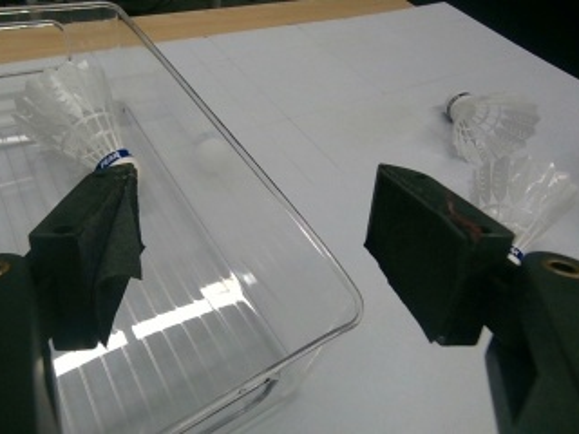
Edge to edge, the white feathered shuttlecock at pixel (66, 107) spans 5 centimeters.
